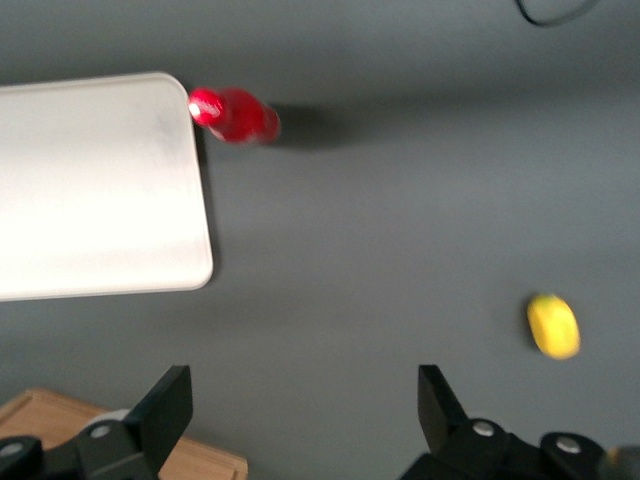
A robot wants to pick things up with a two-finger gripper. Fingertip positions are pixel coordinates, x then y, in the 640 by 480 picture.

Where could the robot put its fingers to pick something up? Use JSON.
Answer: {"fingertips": [[213, 65], [238, 159]]}

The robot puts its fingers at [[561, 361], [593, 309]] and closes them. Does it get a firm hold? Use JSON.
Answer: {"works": false, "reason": "slips"}

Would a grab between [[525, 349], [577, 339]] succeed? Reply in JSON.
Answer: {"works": true}

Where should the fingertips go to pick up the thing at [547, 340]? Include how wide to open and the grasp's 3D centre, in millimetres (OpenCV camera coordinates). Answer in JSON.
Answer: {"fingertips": [[533, 349], [567, 298]], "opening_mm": 78, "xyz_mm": [289, 108, 490]}

